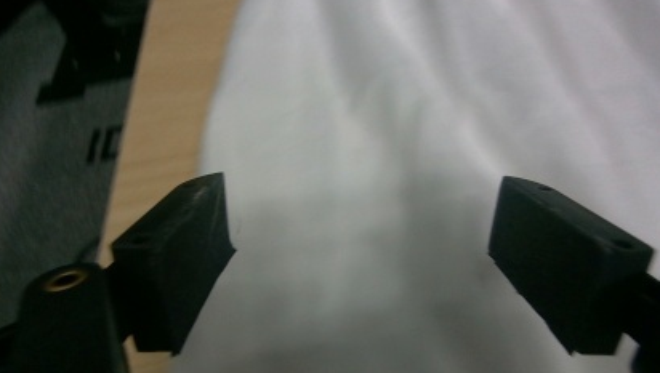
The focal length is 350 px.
The depth of pixel (257, 285) is 13.6 cm.
The 3D distance between pixel (169, 40) and pixel (422, 15) comes to 15.4 cm.
Pixel (430, 309) and pixel (401, 199) are 4.5 cm apart.
Relative to the camera, pixel (422, 15) sits at a depth of 20.1 cm.
Of pixel (290, 29) and pixel (606, 280), the camera is farther from pixel (290, 29).
Between pixel (169, 40) and pixel (401, 199), the one closer to the camera is pixel (401, 199).
The distance from the camera to pixel (430, 309) comes out to 13.2 cm.
